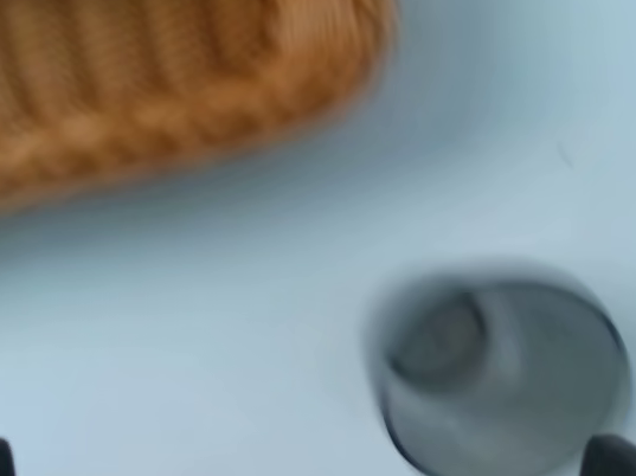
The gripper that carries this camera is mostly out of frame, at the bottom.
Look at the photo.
Q1. Quick one: fingertip distance to the cup at pixel [501, 381], in millimeters? A rough figure will do. Tell me briefly.
A1. 206 millimetres, roughly.

